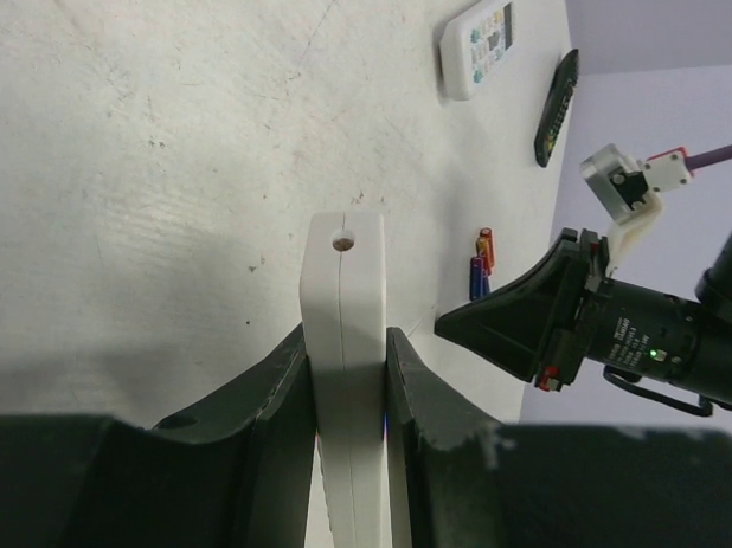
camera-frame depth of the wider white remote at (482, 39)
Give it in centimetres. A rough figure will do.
31 centimetres
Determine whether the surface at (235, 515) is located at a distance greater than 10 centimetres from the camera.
nope
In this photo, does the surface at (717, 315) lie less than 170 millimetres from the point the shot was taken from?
nope
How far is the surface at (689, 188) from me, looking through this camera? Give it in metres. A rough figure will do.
0.75 metres
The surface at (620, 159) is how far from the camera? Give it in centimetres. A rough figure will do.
27 centimetres
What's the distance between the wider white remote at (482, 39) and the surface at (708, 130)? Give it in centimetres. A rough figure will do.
65 centimetres
